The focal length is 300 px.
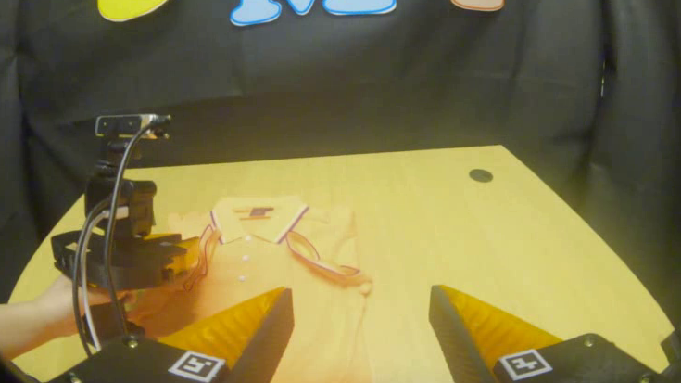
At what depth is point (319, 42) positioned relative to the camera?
1.746 feet

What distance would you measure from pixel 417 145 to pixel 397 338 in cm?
50.2

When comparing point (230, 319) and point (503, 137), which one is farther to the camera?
point (503, 137)

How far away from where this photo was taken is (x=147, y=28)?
47.8cm

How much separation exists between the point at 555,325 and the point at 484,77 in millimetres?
588

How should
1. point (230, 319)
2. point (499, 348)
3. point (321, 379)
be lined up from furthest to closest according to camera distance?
point (321, 379) → point (230, 319) → point (499, 348)

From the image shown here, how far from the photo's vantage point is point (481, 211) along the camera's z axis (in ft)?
1.544

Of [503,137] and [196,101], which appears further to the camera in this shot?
[503,137]

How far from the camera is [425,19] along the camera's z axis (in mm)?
502

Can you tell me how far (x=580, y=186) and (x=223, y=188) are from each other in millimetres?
889

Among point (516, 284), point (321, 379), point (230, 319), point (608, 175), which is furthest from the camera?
point (608, 175)

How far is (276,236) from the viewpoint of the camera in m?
0.452

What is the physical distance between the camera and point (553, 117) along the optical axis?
57.9 centimetres

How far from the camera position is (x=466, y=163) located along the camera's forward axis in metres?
0.609

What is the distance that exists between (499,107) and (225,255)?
2.247 feet

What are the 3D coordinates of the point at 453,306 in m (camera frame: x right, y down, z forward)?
(0.051, 0.062, 0.122)

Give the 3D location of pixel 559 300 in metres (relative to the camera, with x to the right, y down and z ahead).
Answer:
(0.288, 0.176, 0.294)

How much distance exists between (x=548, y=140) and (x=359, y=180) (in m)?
0.508

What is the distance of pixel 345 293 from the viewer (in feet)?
1.171

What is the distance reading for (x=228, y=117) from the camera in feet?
2.006

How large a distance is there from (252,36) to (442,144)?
0.516 m

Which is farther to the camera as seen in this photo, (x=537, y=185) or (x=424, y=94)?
(x=424, y=94)

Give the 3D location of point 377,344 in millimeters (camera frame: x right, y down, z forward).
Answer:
(38, 198, 293)
